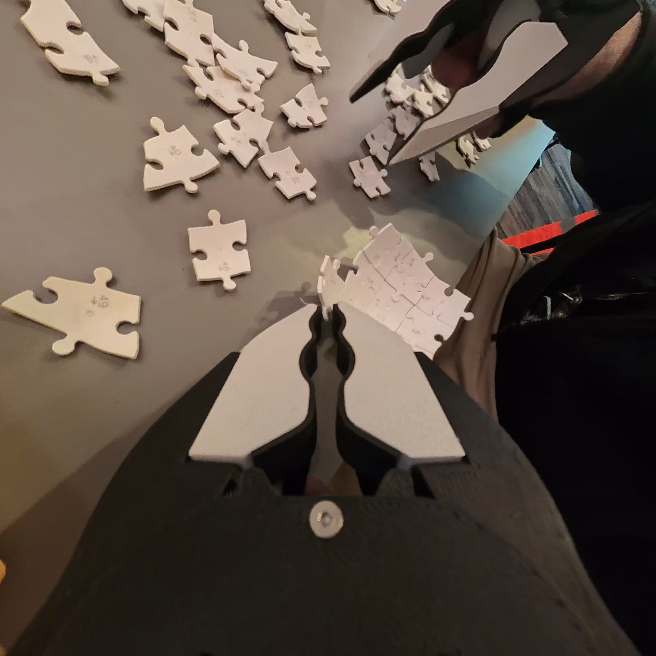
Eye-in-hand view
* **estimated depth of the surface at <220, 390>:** 3.1 inches
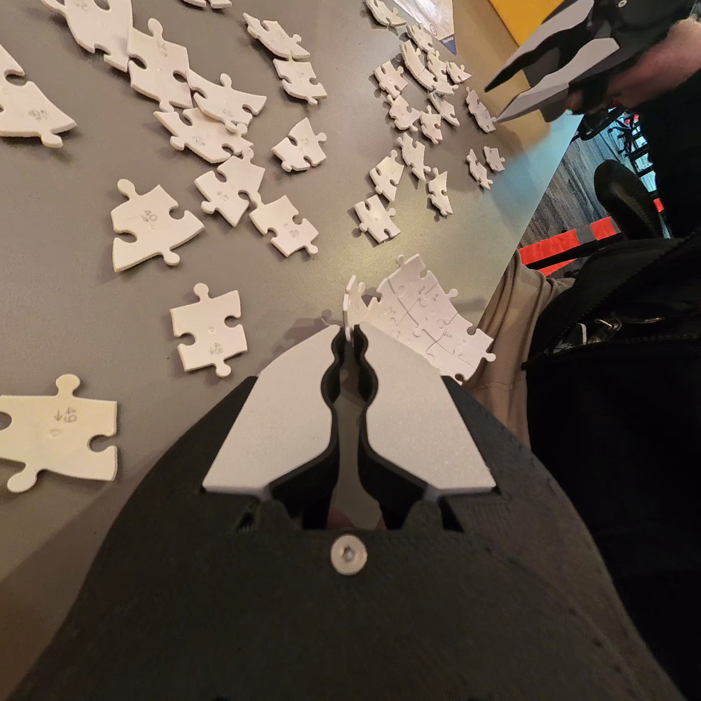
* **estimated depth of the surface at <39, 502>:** 3.5 inches
